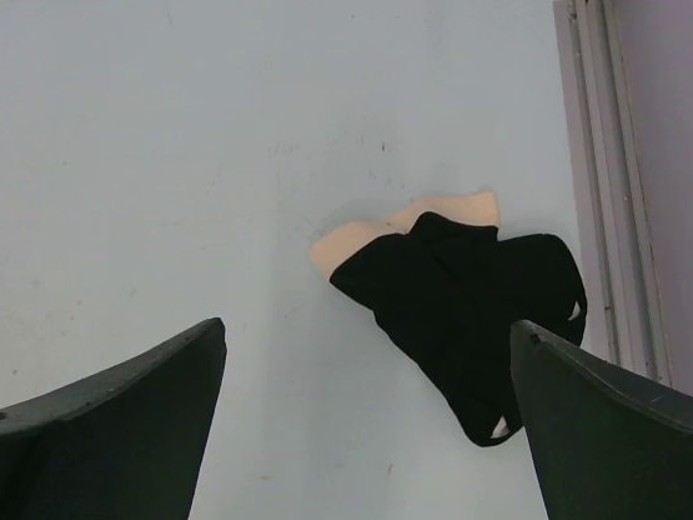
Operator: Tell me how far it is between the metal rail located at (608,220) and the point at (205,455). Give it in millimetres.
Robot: 401
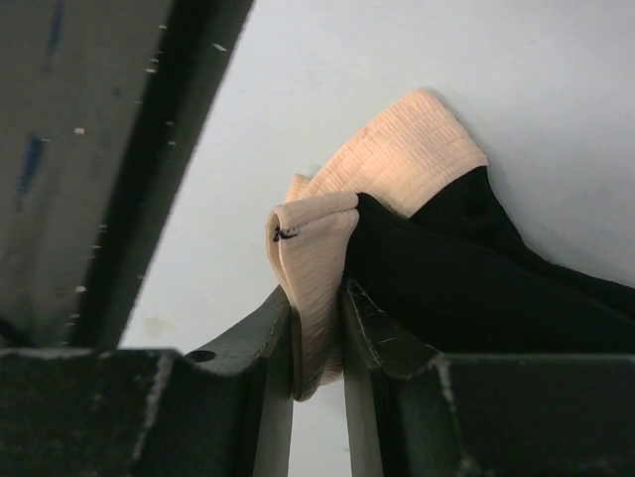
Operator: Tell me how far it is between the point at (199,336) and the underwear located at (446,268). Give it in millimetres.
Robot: 135
